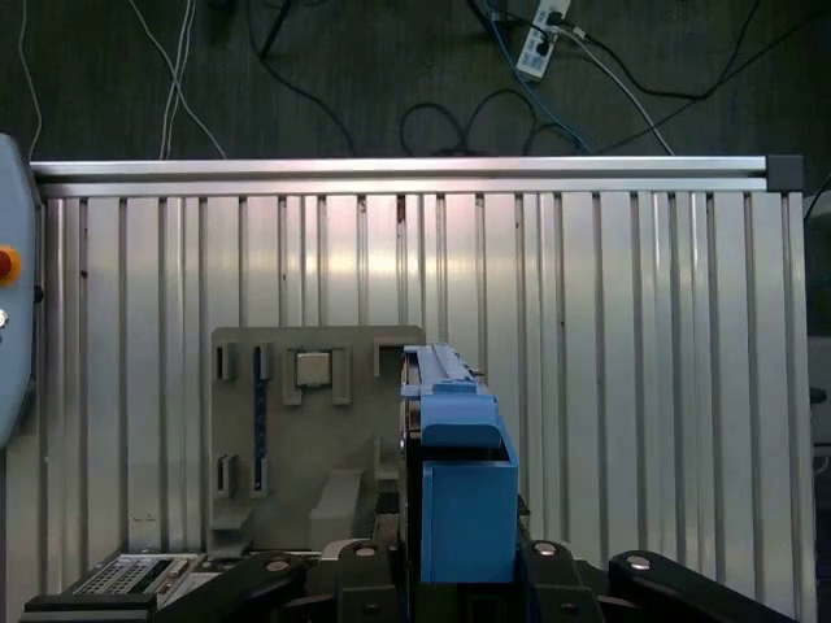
**Question:** if the fingers only open to 0.014m, is the chip narrow enough for them? True or false?
**Answer:** false

**Question:** Is it left or right that the grey fixture needs to move in order to be horizontally centred in the image?
**Answer:** right

